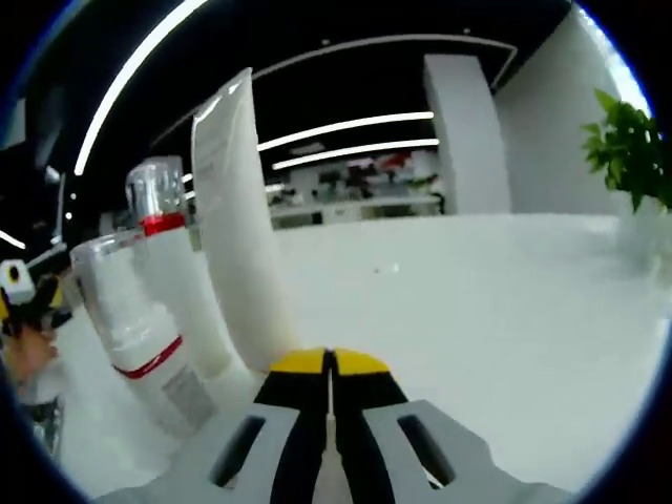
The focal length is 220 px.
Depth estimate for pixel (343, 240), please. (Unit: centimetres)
Roughly 59.8 cm.
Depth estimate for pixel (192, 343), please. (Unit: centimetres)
Roughly 13.2 cm.
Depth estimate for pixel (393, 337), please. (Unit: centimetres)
Roughly 17.8 cm.
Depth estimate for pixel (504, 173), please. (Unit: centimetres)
Roughly 186.1 cm.
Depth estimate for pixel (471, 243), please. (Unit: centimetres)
Roughly 40.3 cm.
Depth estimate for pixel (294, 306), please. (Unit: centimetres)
Roughly 26.4 cm.
